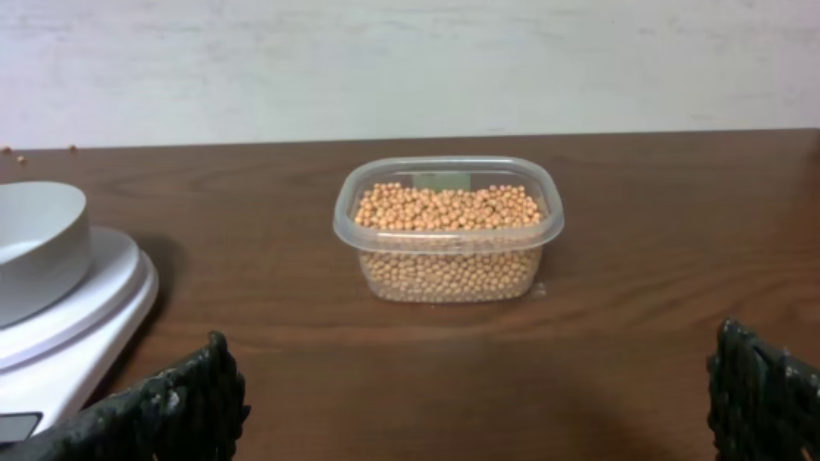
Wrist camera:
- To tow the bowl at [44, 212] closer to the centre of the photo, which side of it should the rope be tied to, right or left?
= right
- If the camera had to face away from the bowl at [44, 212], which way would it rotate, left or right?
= right
